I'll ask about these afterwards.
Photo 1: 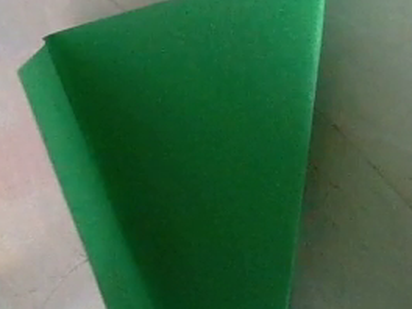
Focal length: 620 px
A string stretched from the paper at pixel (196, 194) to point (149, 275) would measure 1.7 cm.
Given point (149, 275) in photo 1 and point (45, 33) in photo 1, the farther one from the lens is point (45, 33) in photo 1.
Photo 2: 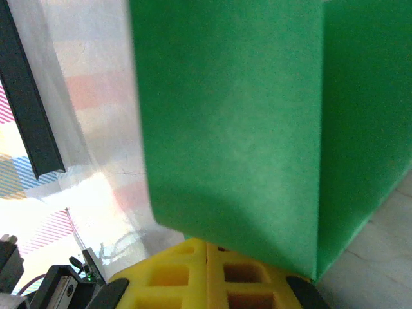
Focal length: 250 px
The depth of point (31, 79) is 39.7 cm.
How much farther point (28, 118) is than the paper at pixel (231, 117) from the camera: 33.8 cm.
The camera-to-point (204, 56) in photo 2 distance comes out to 5.7 cm.
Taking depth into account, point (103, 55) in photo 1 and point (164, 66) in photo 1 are 0.9 cm apart.
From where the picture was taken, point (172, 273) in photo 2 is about 7.2 cm away.
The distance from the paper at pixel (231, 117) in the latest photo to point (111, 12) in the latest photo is 8.9 cm.
